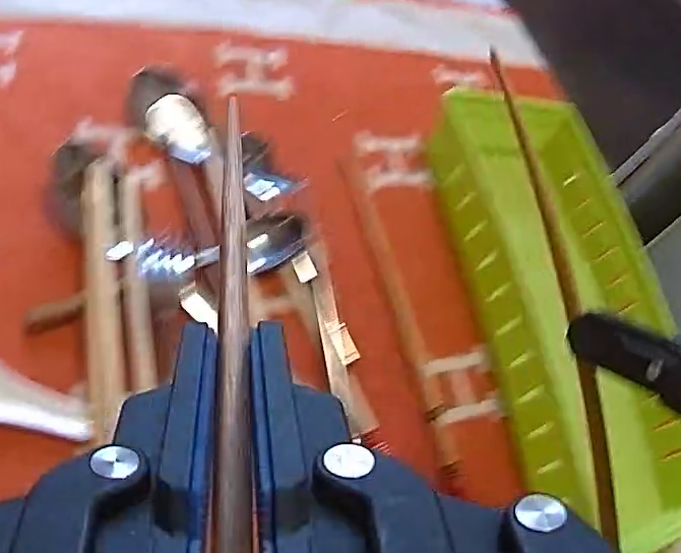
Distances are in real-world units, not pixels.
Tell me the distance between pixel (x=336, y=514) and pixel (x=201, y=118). 295 mm
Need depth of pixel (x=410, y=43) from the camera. 470 mm
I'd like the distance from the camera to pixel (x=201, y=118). 338 mm
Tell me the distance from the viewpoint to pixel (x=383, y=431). 306 mm
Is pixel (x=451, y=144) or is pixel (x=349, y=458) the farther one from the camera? pixel (x=451, y=144)
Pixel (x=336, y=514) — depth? 81 mm
